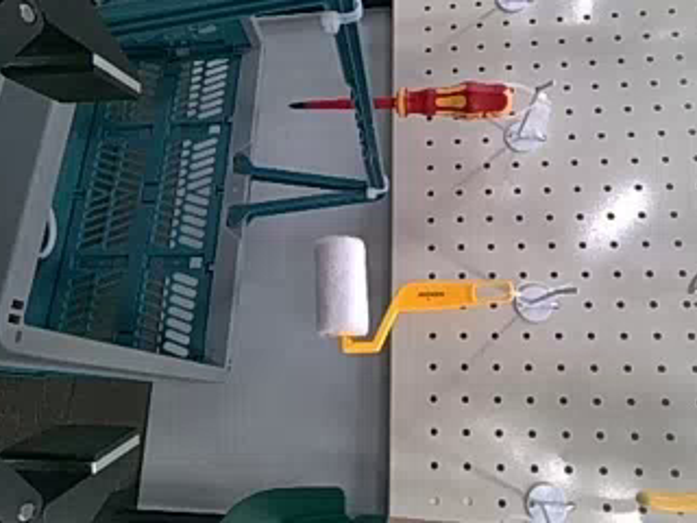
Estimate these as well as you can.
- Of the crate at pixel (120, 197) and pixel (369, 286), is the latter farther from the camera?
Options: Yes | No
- Yes
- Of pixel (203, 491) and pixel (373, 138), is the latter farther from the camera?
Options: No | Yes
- No
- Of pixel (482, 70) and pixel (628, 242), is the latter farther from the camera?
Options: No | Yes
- No
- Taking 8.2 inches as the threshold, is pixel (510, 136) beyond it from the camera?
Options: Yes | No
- Yes
